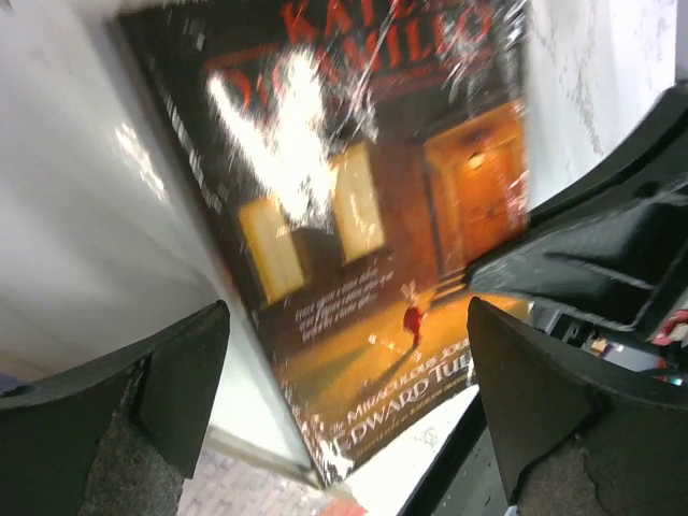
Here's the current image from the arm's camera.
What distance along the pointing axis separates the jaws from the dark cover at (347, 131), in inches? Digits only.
1.8
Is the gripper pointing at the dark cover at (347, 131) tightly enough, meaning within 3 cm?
No.
